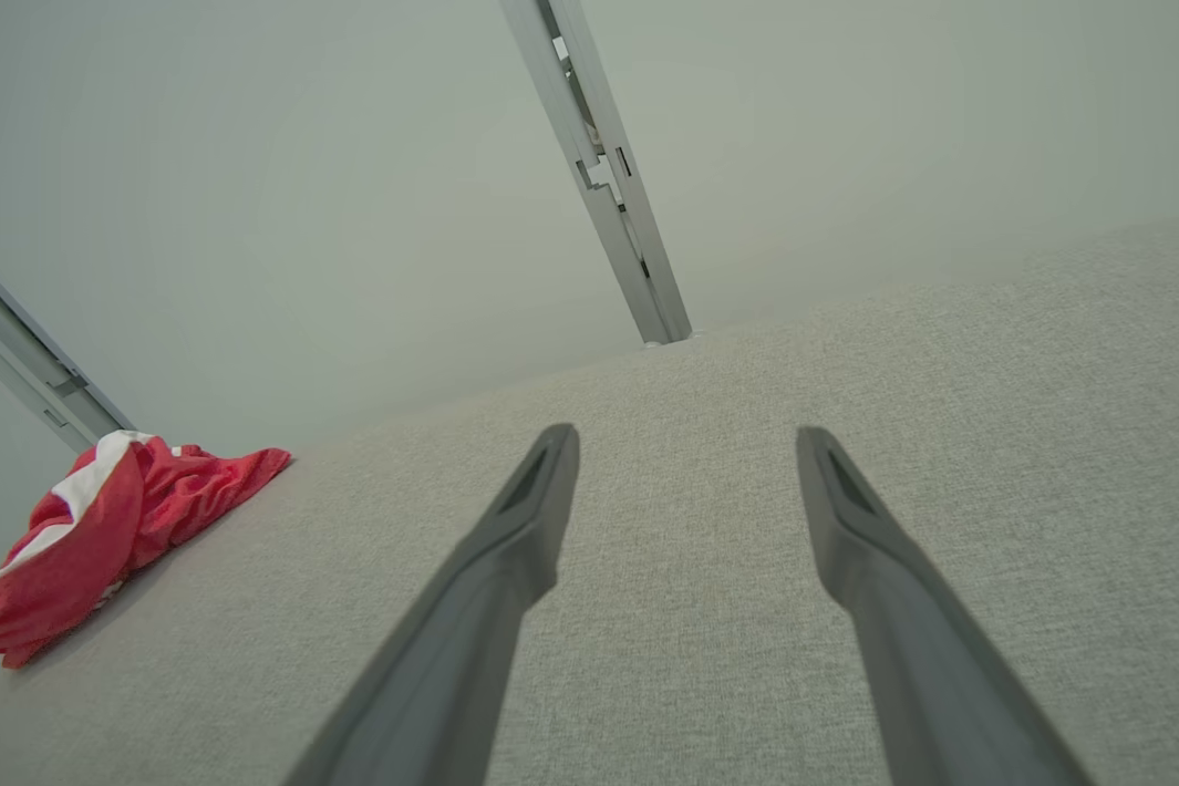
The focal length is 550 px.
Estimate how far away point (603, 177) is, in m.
0.69
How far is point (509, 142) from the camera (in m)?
0.68
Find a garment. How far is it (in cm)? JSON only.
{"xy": [143, 494], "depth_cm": 45.2}
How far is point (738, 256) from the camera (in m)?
0.73
